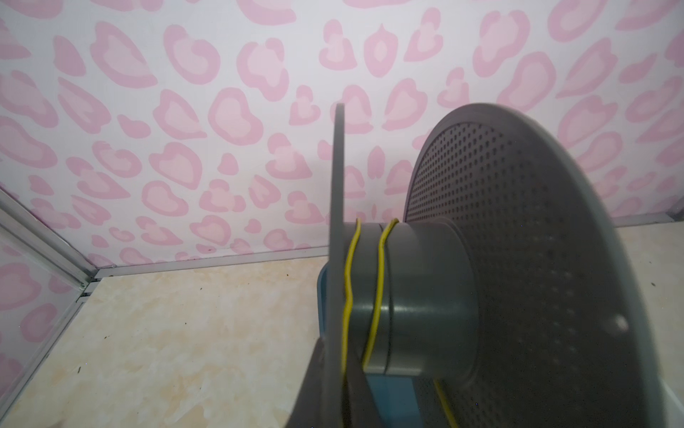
If I'm looking through this camera, how far away is the point at column 299, row 363? -> 33.4 cm.
What is the Euclidean distance between the point at column 280, row 283 and the point at column 282, row 335? -> 8.5 cm.
Does the camera see the point at column 232, row 222 from a shorter distance than the point at column 282, row 335? True or false? -> False.
Estimate depth: the point at column 280, row 283. -> 42.2 cm.
Tell me how far into the scene the point at column 100, row 110 sits, measured from the camera. -> 30.9 cm.
Estimate depth: the point at column 167, row 93. -> 30.1 cm.
What is the distance between the camera and the point at column 300, row 256? -> 47.4 cm.
